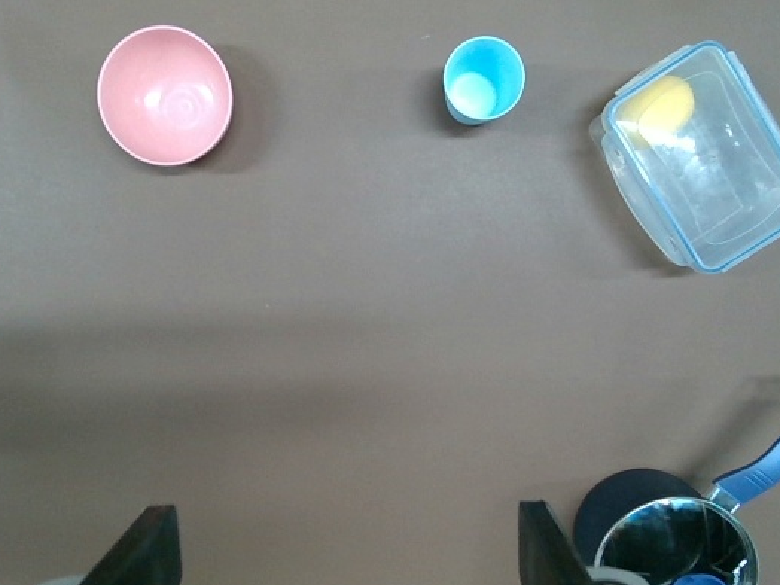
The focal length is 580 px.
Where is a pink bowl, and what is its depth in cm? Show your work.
Pixel: (165, 93)
Edges: (117, 143), (212, 48)
Size in the image = √((212 - 117)² + (143 - 48)²) = 134 px
Real size ≈ 13.6 cm
Distance = focal length · real size / size in the image = 580 · 13.6 / 134 = 58.9 cm
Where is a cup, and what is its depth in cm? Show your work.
Pixel: (483, 78)
Edges: (484, 36), (484, 122)
Size in the image = 122 - 36 = 86 px
Real size ≈ 8.7 cm
Distance = focal length · real size / size in the image = 580 · 8.7 / 86 = 58.7 cm
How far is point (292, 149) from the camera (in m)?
0.619
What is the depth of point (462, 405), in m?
0.650
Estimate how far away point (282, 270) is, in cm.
63.4
